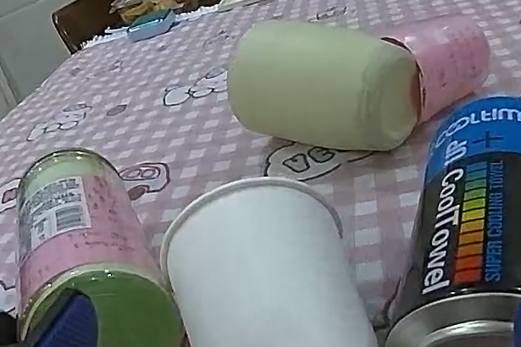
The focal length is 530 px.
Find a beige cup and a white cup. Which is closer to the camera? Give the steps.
Beige cup: at (324, 95), depth ~ 28.8 cm
White cup: at (277, 323), depth ~ 14.3 cm
Compare the depths: 14.3 < 28.8
Closer: white cup
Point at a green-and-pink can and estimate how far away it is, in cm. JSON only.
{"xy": [91, 264], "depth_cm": 17.6}
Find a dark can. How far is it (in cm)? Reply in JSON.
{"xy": [493, 264], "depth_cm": 12.9}
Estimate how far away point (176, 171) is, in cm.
35.9
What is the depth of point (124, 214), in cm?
23.0
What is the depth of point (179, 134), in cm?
41.3
